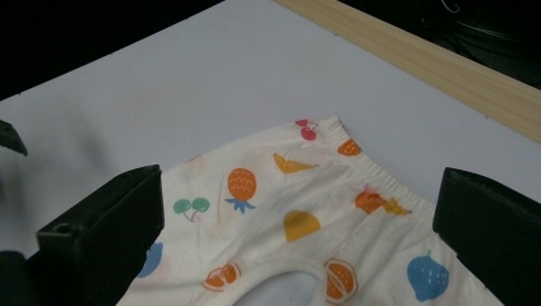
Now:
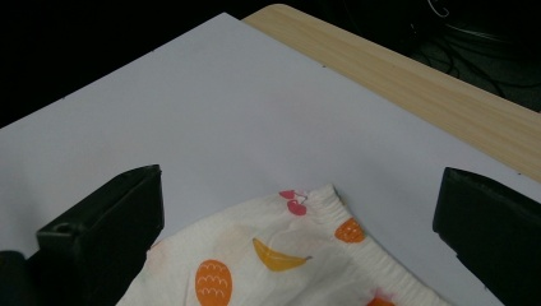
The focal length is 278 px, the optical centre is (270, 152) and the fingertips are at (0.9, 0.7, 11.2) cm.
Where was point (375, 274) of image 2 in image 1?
[366, 176]
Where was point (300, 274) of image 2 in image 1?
[309, 175]
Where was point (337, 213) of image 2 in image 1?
[340, 136]
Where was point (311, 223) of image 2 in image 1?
[319, 143]
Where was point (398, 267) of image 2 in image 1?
[383, 171]
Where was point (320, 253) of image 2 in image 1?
[325, 162]
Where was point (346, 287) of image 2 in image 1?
[344, 183]
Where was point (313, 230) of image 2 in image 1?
[320, 147]
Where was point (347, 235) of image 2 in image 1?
[347, 151]
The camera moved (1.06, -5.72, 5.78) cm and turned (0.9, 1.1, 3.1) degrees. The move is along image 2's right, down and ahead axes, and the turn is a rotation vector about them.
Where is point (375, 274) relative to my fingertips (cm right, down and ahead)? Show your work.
Same point in image 1: (366, 176)
Lens distortion: small
Without the rotation = (366, 176) rotated by (-0.9, -1.1, -3.1) degrees = (361, 175)
Disparity in y = 175 − 274 = -99 px
Pixels from centre = 175 − 152 = 23 px
Depth = (focal length × move down − pixels from centre × move ahead) ÷ disparity = (278 × (-5.72) − 23 × 5.78) ÷ (-99) = (-1590.16 − 132.94) ÷ (-99) = -1723.1 ÷ (-99) = 17.4 cm
Right of the camera = (x − centre x) × depth ÷ focal length = (375 − 270) × 17.4 ÷ 278 = 6.6 cm
Down from the camera = (y − centre y) × depth ÷ focal length = (274 − 152) × 17.4 ÷ 278 = 7.6 cm
Offset = (right, down, depth) − fingertips = (6.6, 7.6, 17.4) − (0.9, 0.7, 11.2) = (5.7, 6.9, 6.2) cm
If I closed now, would that point be between the fingertips? no
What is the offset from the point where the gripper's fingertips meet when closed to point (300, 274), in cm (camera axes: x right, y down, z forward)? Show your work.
Same point in image 1: (309, 175)
Lens distortion: small
Without the rotation = (309, 175) rotated by (-0.9, -1.1, -3.1) degrees = (305, 177)
Disparity in y = 177 − 274 = -97 px
Pixels from centre = 177 − 152 = 25 px
Depth = (focal length × move down − pixels from centre × move ahead) ÷ disparity = (278 × (-5.72) − 25 × 5.78) ÷ (-97) = (-1590.16 − 144.5) ÷ (-97) = -1734.66 ÷ (-97) = 17.9 cm
Right of the camera = (x − centre x) × depth ÷ focal length = (300 − 270) × 17.9 ÷ 278 = 1.9 cm
Down from the camera = (y − centre y) × depth ÷ focal length = (274 − 152) × 17.9 ÷ 278 = 7.9 cm
Offset = (right, down, depth) − fingertips = (1.9, 7.9, 17.9) − (0.9, 0.7, 11.2) = (1.0, 7.2, 6.7) cm
If I closed now, would that point be between the fingertips? no
